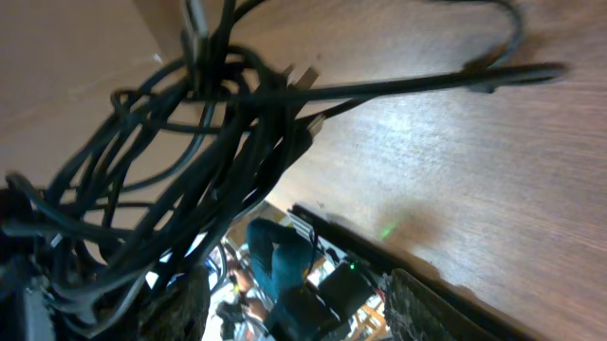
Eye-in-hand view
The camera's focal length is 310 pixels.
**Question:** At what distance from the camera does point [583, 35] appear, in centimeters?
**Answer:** 13.6

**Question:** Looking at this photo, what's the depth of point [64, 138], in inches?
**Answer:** 25.5

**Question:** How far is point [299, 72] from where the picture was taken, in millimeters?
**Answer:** 329

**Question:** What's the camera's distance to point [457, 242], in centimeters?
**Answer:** 28.7

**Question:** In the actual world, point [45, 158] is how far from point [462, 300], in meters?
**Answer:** 0.788

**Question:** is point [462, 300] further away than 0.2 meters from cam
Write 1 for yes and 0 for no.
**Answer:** 1

